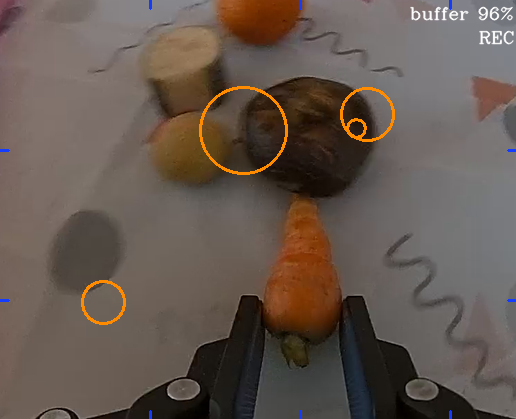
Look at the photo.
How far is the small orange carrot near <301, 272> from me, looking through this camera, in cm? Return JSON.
{"result_cm": 11.3}
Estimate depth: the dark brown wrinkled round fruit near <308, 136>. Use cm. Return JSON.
{"result_cm": 13.4}
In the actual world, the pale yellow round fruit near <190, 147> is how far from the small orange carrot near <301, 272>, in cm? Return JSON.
{"result_cm": 5.9}
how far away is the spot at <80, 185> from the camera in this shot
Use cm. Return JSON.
{"result_cm": 16.0}
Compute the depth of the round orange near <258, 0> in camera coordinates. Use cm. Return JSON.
{"result_cm": 16.1}
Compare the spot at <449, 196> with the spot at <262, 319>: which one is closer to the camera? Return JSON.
{"result": "spot at <262, 319>"}
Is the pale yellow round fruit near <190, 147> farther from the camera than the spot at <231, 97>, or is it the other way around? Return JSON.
{"result": "spot at <231, 97>"}
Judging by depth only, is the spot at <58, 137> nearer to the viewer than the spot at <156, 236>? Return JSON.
{"result": false}
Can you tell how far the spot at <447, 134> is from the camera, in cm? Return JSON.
{"result_cm": 15.4}
